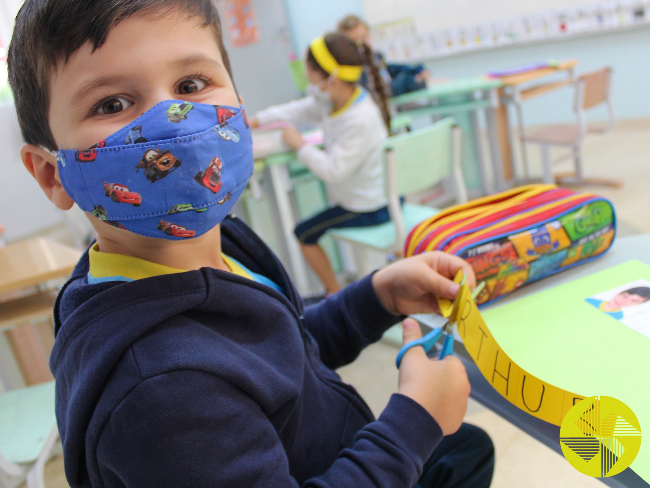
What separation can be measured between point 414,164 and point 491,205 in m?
1.00

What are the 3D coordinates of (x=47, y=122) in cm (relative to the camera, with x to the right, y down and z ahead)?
(-31, -13, 58)

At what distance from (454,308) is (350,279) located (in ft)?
6.91

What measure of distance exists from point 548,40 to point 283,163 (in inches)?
147

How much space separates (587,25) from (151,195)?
16.5ft

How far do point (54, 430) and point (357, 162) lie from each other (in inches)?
56.5

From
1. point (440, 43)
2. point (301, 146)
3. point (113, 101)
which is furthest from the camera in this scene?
point (440, 43)

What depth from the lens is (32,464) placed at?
1.12 meters

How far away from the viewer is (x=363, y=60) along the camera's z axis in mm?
2504

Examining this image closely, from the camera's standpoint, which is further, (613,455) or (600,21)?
(600,21)

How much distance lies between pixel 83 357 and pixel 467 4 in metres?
5.41

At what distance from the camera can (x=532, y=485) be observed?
1.30 meters

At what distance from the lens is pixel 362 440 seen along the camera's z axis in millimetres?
571

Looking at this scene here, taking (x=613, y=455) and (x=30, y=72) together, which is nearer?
(x=613, y=455)

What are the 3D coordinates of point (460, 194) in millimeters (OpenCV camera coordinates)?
(544, -199, 2119)

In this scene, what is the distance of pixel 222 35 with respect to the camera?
2.25ft

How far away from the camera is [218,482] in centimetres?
48

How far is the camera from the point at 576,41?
4.73m

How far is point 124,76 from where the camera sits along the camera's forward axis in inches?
20.8

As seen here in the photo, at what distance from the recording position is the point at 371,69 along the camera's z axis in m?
2.52

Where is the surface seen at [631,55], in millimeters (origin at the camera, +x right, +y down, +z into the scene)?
(2617, -1603, 4491)

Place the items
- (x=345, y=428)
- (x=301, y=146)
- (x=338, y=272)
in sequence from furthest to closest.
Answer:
(x=338, y=272) → (x=301, y=146) → (x=345, y=428)
